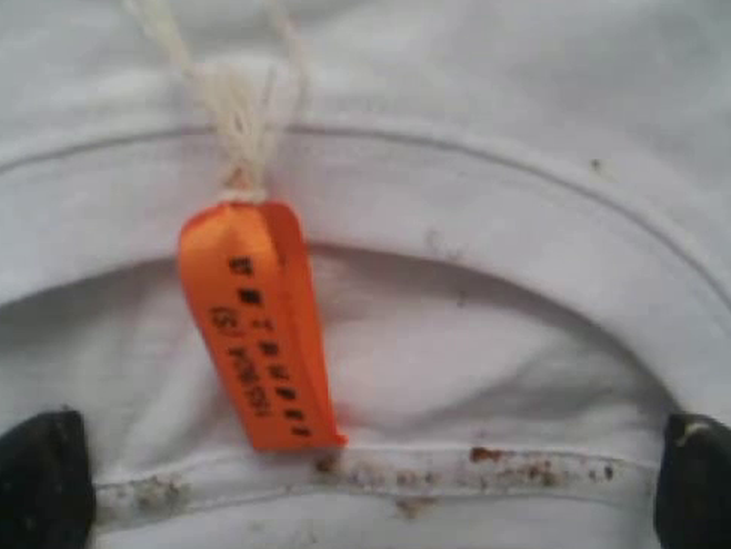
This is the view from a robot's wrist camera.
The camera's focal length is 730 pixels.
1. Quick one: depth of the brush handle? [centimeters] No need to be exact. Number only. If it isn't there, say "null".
null
2. Estimate the camera's range to pixel (135, 146). [centimeters] No need to be exact. Number only.
11
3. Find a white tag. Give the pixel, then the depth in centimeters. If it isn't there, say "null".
null
4. Depth to pixel (625, 542), please. [centimeters] No need to be exact. Number only.
15
5. How long would a straight line from the orange tag near (261, 326) to pixel (86, 506) be? [centimeters] No need to be exact. Number only. If it isn't there, say "null".
4
